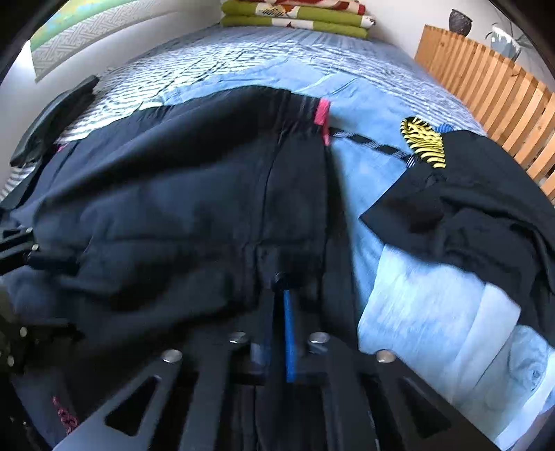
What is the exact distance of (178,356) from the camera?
2.47 inches

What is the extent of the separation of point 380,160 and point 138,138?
0.237 m

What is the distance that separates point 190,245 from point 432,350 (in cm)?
16.1

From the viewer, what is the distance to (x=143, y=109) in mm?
229

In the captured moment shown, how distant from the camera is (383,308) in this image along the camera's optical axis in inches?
4.35

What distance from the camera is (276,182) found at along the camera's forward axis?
5.92 inches

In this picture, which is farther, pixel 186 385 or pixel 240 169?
pixel 240 169

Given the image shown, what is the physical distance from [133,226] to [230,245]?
82mm

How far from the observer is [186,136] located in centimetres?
15.8

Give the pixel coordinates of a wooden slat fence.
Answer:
(492, 93)

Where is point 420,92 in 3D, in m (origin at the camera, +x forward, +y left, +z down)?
(0.311, -0.310, -0.328)

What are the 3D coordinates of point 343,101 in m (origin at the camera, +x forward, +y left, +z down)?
(0.220, -0.080, -0.176)

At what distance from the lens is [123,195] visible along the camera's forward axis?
0.149m

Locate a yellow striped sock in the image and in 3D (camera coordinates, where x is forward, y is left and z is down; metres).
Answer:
(425, 142), at (0.165, -0.147, -0.101)

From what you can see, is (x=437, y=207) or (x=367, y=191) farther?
(x=367, y=191)

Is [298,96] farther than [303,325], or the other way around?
[298,96]

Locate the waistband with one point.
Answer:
(322, 115)

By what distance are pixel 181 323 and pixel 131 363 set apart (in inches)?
1.98

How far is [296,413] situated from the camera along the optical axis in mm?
91

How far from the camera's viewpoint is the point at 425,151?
0.520 feet
